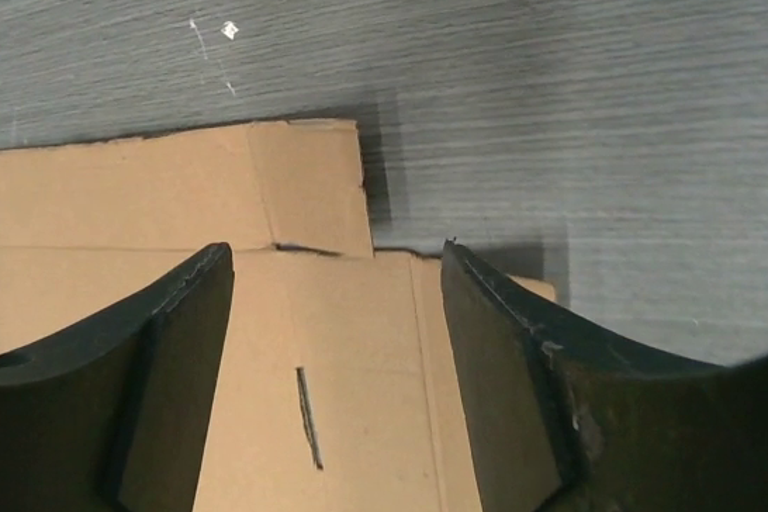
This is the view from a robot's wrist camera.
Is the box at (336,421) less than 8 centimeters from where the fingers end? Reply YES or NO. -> NO
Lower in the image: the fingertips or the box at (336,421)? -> the box at (336,421)
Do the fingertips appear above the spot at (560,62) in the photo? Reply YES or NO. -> NO
